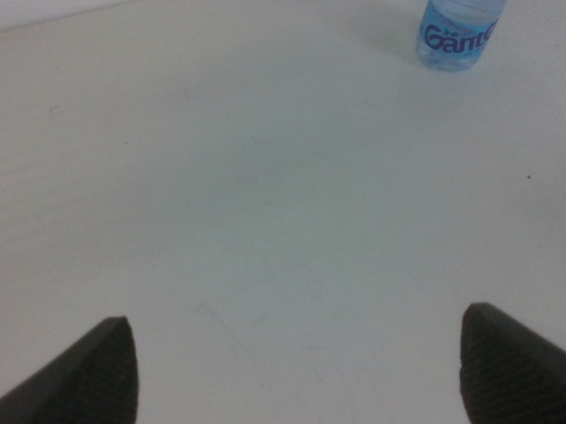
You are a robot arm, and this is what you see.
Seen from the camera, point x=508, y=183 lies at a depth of 46.7 cm.
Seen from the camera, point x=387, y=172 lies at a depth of 47.2 cm.
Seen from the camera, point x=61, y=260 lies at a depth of 40.8 cm.
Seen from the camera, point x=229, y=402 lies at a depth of 34.8 cm.
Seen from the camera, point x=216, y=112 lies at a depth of 51.3 cm.
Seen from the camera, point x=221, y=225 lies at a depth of 43.2 cm.
